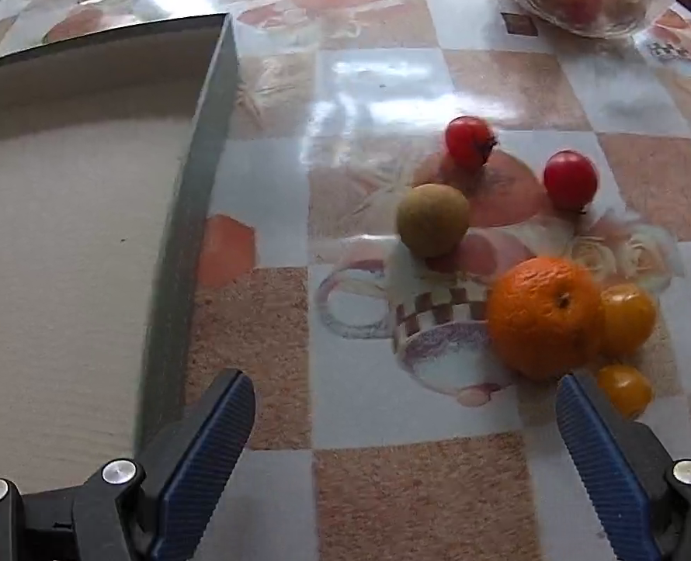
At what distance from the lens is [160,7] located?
26.3 cm

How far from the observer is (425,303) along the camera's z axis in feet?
0.526

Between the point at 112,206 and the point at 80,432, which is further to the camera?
the point at 112,206

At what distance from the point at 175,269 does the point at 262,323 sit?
35 mm

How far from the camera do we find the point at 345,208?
0.591ft

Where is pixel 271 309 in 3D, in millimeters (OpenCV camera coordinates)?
(-25, 10, 162)

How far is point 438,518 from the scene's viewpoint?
12.7cm

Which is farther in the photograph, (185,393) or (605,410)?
(185,393)

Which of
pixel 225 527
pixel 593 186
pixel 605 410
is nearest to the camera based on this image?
pixel 605 410

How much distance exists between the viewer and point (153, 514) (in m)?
0.071

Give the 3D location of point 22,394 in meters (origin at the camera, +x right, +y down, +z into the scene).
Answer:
(-0.121, 0.044, 0.146)

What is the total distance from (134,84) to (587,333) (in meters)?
0.233

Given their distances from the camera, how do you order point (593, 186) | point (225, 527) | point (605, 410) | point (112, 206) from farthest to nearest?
point (112, 206) > point (593, 186) > point (225, 527) > point (605, 410)

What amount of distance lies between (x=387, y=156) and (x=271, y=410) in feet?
0.361

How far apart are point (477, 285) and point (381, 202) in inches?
1.91

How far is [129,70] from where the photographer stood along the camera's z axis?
8.23 inches

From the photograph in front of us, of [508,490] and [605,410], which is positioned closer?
[605,410]

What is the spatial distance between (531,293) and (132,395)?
0.130m

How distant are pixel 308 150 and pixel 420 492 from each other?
0.138 metres

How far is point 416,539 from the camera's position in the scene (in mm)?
125

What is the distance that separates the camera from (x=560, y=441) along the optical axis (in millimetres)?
135

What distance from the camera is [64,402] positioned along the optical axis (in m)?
0.145

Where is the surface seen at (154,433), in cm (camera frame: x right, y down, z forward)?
(-5.2, 4.1, 11.7)
